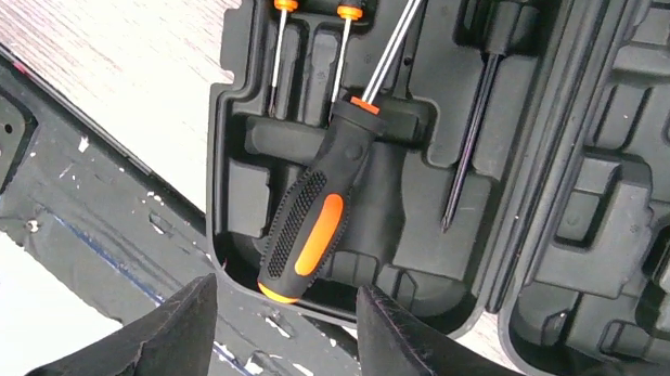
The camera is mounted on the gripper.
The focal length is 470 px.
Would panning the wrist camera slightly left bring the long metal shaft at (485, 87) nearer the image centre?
No
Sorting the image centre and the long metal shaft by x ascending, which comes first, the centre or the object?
The centre
